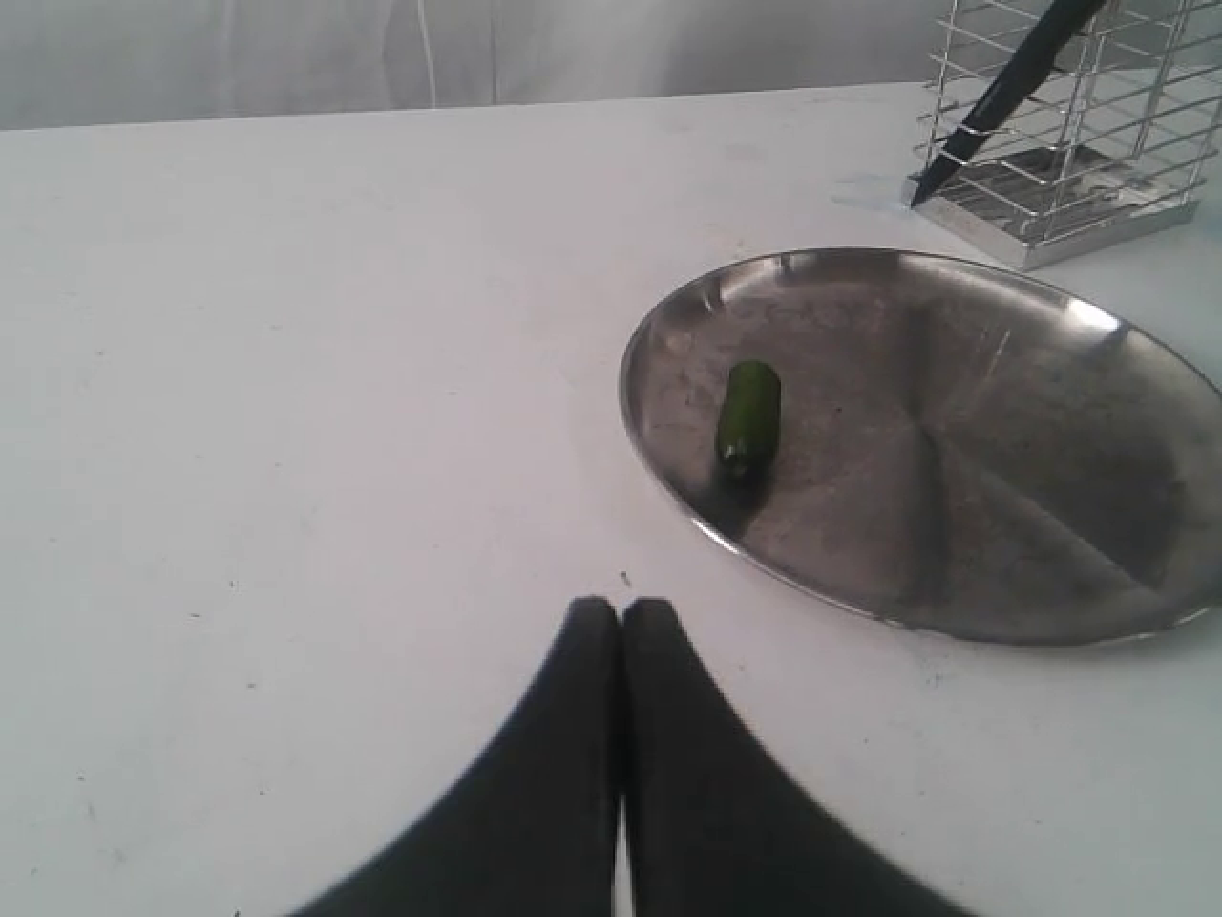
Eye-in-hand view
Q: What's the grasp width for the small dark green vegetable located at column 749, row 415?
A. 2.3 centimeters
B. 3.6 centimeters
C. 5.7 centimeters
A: A
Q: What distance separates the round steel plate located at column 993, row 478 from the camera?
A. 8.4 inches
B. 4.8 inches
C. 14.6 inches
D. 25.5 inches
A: C
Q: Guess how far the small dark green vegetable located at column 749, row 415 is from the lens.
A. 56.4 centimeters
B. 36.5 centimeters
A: B
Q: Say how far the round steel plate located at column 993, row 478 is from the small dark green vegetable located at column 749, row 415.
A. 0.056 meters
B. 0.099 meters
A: B
